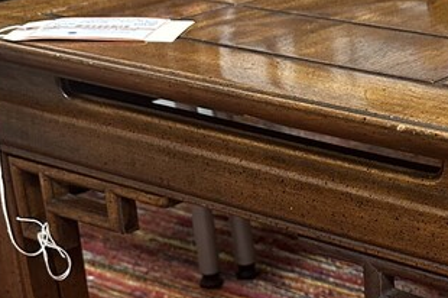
(1) Camera distance of the price tag at (100, 29)?
Solution: 107.6 cm.
(2) The white string on tag at (41, 224) to the price tag at (100, 29), how far?
Solution: 16.5 cm.
(3) Give me the range from the camera to the spot at (143, 122).
Solution: 106.0 cm.
